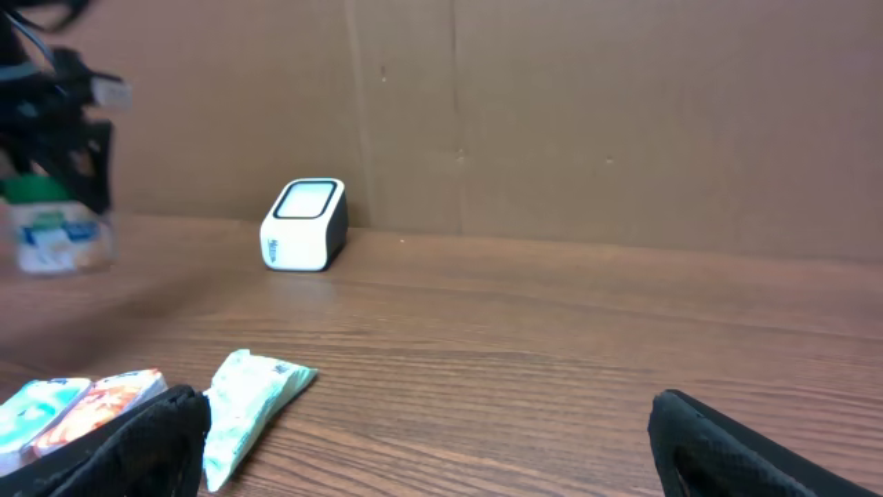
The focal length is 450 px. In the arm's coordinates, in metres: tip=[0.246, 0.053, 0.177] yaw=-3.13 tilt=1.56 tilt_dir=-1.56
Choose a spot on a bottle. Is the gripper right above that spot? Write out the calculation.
Bottle: pixel (55, 238)
Spot straight below the gripper: below the picture
Offset right in the picture ≈ -0.327 m
Offset up in the picture ≈ 0.266 m
Picture right, in the arm's axes = (cos(yaw), sin(yaw)) = (cos(-3.13), sin(-3.13)) = (-1.000, -0.012)
Picture up, in the arm's axes = (-sin(yaw), cos(yaw)) = (0.012, -1.000)
Move = offset right × picture right + offset up × picture up = -0.327 × (-1.000, -0.012) + 0.266 × (0.012, -1.000) = (0.330, -0.262) m
Target = tip + move = (0.246, 0.053) + (0.330, -0.262) = (0.576, -0.209) m
Distance to move = √(0.330² + (-0.262)²) = 0.421 m
Lined up (within 0.02 m)? 0.421 ≥ 0.02, so no
